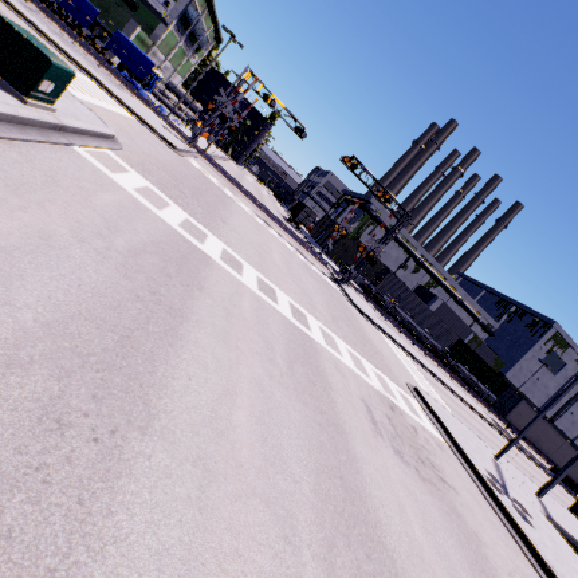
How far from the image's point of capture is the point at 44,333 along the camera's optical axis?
4607 mm

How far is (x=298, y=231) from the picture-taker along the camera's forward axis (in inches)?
2532

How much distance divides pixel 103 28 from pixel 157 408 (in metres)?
54.6

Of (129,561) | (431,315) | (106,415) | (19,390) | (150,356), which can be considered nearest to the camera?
(129,561)

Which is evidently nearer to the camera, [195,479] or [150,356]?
[195,479]

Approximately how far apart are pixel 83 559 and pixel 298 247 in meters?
36.2

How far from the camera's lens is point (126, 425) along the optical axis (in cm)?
425

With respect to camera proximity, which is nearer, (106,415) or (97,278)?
(106,415)

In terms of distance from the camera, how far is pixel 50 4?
47.1 meters

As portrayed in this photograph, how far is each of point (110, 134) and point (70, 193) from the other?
723cm

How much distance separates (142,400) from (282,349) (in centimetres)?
530

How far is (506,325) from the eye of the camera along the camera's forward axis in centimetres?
6710

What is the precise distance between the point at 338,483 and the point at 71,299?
4.38 m

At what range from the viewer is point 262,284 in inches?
554

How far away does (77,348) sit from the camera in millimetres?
4757

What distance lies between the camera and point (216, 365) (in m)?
6.73

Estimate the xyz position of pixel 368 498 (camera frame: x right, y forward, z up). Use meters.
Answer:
(1.27, 6.54, -3.33)

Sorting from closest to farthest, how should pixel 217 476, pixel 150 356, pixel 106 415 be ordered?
pixel 106 415 → pixel 217 476 → pixel 150 356

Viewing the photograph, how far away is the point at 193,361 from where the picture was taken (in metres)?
6.32

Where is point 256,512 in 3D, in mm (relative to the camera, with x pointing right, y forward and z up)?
(-319, 4444, -2346)

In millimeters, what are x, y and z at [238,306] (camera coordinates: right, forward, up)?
(-1120, 10154, -429)

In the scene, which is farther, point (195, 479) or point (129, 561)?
point (195, 479)

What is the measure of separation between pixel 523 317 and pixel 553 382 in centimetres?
1114
